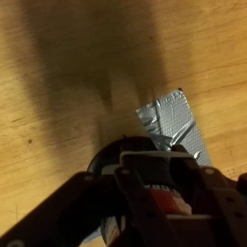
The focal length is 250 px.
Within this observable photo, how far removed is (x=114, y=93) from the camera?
0.236 metres

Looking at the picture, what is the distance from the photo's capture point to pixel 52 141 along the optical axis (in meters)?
0.244

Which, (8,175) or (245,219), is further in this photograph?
(8,175)

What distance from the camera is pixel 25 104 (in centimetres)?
22.8

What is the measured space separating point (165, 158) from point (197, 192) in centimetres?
4.5

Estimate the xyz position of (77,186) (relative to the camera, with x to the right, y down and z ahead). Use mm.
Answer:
(-21, 28, 112)

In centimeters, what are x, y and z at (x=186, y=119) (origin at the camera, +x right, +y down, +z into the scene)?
(6.2, -0.4, 25.3)

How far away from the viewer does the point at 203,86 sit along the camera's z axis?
0.806 ft

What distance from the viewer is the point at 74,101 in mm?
234

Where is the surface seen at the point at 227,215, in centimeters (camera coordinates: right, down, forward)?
(3.6, 3.2, 9.0)

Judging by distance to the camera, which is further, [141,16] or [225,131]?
[225,131]

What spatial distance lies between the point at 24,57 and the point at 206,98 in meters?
0.174

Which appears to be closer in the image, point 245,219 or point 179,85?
point 245,219

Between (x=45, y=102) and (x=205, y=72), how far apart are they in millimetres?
153

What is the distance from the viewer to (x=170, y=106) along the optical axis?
0.811 ft

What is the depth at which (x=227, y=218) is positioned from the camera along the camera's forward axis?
0.088 meters

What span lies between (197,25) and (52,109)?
0.151 metres

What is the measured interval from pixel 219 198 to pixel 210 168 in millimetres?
34

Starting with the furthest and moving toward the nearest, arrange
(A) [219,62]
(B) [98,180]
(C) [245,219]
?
(A) [219,62] → (B) [98,180] → (C) [245,219]

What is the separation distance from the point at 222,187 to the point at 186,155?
0.041 metres

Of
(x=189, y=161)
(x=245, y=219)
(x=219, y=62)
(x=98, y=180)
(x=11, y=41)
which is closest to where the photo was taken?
(x=245, y=219)

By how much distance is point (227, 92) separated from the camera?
0.824ft

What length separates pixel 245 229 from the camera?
8.2 cm
